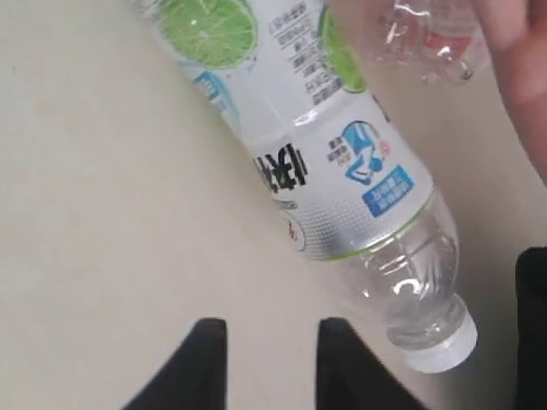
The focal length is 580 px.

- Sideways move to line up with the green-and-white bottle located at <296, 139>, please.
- Estimate: 1.0 centimetres right.
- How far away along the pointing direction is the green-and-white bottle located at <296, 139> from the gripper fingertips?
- 11.7 centimetres or so.
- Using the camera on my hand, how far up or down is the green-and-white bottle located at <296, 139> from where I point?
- Shift 1.7 centimetres up to line up.
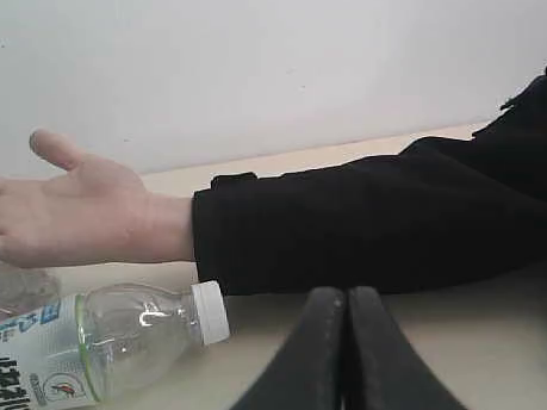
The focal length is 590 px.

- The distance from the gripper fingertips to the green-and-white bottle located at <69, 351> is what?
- roughly 28.3 centimetres
